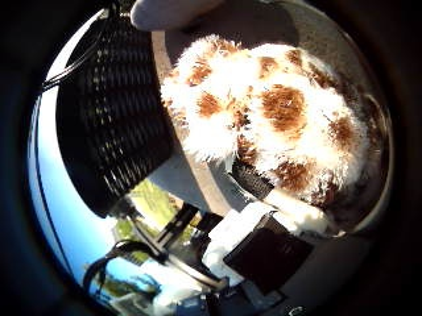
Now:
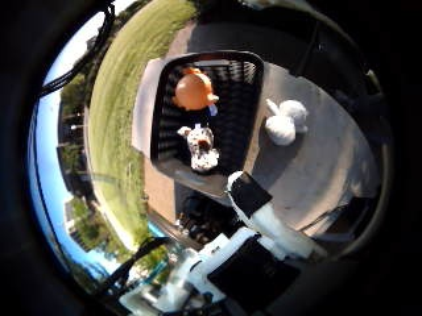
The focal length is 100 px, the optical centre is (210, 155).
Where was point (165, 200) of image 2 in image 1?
hidden
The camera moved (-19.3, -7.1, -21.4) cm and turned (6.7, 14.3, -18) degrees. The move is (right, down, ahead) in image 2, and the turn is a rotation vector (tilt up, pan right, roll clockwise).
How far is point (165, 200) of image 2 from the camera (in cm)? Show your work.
Match in image 1: hidden, so can't triangulate
Estimated depth: about 150.8 cm
